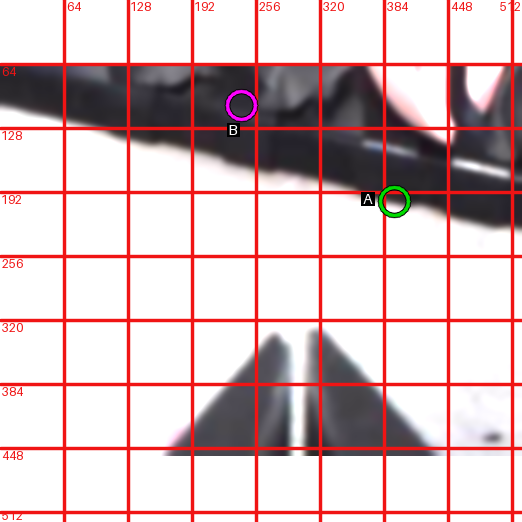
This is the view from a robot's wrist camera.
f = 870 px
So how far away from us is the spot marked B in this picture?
approx. 0.358 m
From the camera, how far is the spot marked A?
approx. 0.344 m
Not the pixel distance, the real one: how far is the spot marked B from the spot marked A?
approx. 0.075 m
